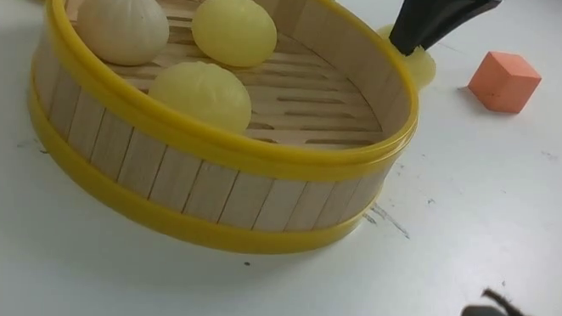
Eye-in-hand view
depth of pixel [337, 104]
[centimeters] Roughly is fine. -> 51 cm
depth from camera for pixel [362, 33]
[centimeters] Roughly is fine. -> 52 cm
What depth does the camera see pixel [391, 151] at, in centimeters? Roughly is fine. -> 41 cm
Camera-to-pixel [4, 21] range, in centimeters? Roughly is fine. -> 49 cm
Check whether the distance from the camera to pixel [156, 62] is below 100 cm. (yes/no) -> yes
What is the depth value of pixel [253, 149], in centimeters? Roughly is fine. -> 36 cm
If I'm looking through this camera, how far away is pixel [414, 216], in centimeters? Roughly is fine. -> 48 cm
